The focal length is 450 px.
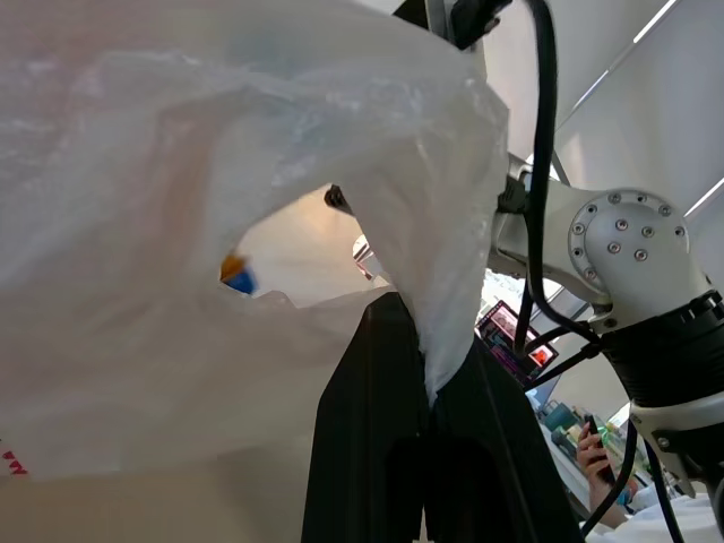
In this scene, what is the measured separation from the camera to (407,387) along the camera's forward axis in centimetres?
6.3

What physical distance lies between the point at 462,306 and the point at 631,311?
0.180 meters

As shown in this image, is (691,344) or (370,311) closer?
(370,311)

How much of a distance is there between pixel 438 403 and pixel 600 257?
18.0cm

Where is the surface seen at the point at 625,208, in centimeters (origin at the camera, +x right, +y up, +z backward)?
(12.1, 3.0, -20.8)

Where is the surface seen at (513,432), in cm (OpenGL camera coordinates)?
(2.0, -2.2, -6.1)

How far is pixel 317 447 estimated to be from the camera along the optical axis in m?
0.061

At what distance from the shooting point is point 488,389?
6.4 cm

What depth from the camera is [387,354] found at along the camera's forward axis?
6.7 cm

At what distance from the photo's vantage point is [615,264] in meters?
0.208

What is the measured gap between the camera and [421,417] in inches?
2.39

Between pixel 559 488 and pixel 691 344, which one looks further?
pixel 691 344

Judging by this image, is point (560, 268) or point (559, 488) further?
point (560, 268)

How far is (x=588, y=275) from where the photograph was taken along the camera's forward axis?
0.702 feet

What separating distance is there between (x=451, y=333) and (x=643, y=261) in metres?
0.179

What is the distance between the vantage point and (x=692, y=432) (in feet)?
0.677

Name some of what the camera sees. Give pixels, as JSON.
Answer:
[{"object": "film", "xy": [225, 225]}]

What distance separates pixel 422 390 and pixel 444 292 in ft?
0.054
